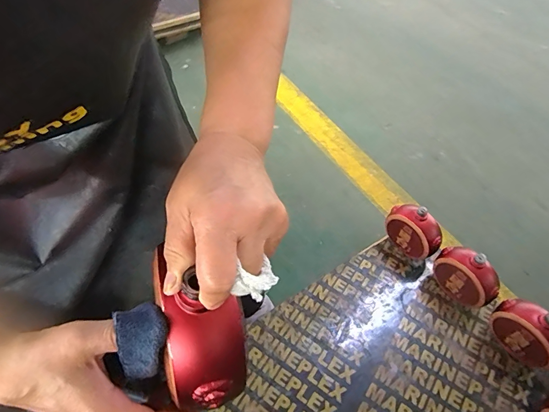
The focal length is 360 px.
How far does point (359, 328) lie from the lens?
0.838 m

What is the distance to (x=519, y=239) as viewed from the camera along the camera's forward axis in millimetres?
1153

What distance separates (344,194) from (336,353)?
57.8 cm

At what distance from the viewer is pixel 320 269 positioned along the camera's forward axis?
111.3cm

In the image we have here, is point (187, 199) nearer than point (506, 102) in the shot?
Yes

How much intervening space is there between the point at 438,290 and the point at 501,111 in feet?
3.482

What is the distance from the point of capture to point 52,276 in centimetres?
54.9

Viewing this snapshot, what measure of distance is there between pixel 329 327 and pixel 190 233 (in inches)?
27.01

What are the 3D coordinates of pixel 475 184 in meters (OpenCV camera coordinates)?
(0.703, -0.076, 1.259)

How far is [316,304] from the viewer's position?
34.25 inches

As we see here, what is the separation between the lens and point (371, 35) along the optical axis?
70.81 inches

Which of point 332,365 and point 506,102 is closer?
point 332,365

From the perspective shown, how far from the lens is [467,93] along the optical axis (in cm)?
159.6

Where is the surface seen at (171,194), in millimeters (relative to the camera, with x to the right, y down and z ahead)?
(-69, -7, 242)

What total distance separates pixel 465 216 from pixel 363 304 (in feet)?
1.870

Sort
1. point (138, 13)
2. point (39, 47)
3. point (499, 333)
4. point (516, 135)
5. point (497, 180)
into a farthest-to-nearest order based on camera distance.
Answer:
point (516, 135) → point (497, 180) → point (499, 333) → point (138, 13) → point (39, 47)

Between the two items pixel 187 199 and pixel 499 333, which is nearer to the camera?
pixel 187 199

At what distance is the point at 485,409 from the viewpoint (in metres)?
0.730

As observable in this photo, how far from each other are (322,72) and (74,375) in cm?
163.0

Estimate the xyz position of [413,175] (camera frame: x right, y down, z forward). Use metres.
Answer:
(0.500, -0.109, 1.293)

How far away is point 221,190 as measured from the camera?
225 millimetres

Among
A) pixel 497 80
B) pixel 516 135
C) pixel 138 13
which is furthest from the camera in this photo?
pixel 497 80

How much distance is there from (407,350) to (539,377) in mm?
282
